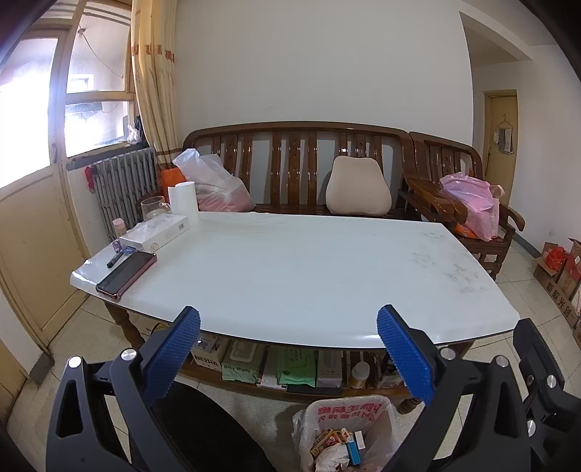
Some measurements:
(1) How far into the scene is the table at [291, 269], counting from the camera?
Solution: Roughly 0.438 m from the viewpoint.
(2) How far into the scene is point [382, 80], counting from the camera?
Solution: Roughly 1.151 m from the viewpoint.
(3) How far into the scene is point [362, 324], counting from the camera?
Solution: Roughly 0.305 m from the viewpoint.
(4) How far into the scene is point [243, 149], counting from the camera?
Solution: Roughly 1.483 m from the viewpoint.
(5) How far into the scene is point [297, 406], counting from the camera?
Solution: Roughly 0.607 m from the viewpoint.
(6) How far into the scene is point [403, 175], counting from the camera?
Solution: Roughly 1.274 m from the viewpoint.
